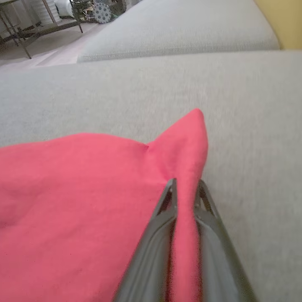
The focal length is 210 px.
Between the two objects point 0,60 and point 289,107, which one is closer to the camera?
point 289,107

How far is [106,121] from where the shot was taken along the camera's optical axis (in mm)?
229

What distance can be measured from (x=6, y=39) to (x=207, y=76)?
310.6 cm

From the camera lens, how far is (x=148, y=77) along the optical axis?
0.962ft

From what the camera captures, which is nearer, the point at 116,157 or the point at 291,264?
the point at 291,264

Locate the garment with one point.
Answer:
(40, 200)

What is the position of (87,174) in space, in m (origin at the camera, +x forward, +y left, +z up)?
(0.138, 0.040, -0.015)

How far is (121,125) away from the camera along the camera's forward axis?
219mm

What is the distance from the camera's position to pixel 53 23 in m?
2.891

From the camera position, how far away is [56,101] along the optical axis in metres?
0.292

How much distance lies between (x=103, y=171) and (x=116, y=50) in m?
0.526

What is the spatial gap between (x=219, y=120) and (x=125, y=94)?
127mm

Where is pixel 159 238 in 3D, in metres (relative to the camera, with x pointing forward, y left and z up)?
(0.069, -0.003, -0.030)

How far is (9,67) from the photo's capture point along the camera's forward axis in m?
1.909

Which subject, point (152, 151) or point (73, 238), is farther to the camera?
point (152, 151)

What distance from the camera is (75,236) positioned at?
0.111 metres

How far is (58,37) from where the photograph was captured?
8.018ft

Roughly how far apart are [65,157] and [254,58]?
28.8 centimetres
